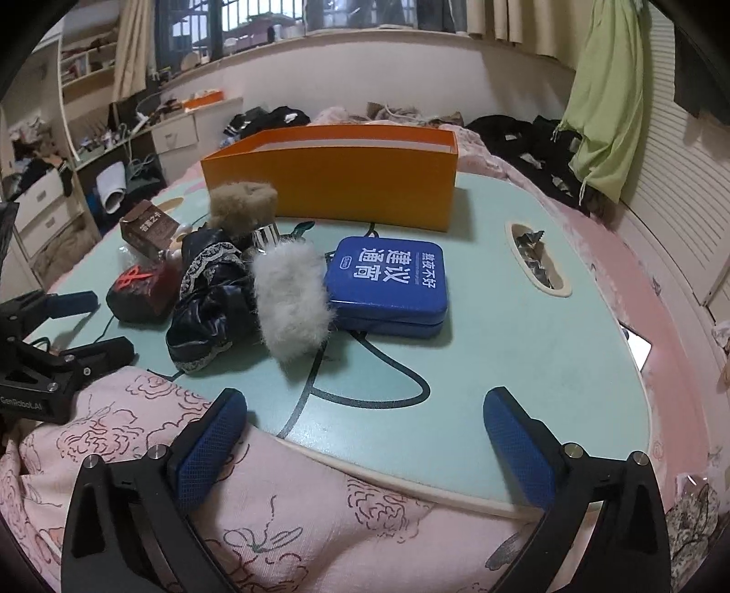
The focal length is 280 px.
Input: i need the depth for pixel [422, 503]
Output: 89mm
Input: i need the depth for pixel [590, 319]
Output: 148mm
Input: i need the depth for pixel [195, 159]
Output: 1113mm
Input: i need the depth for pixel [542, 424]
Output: 73mm
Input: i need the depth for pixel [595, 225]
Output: 671mm
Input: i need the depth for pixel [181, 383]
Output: 123mm
